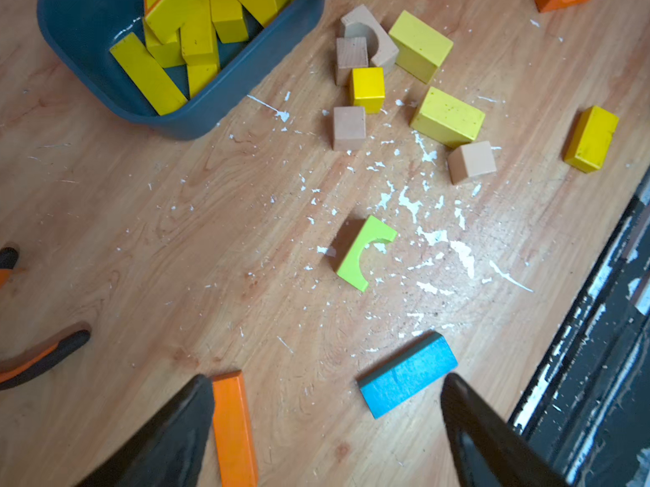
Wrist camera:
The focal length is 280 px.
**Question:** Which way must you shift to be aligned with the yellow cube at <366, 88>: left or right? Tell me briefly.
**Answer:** With the gripper as reference, the yellow cube at <366, 88> sits to the right.

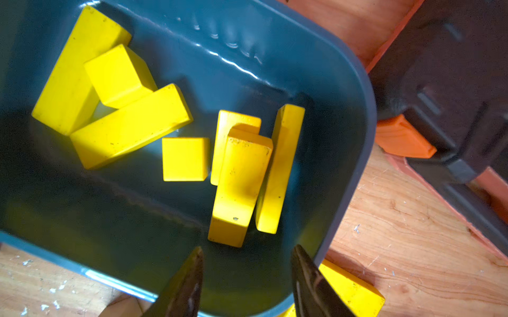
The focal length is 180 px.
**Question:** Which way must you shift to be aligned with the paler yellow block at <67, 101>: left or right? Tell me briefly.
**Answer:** With the gripper as reference, the paler yellow block at <67, 101> sits to the left.

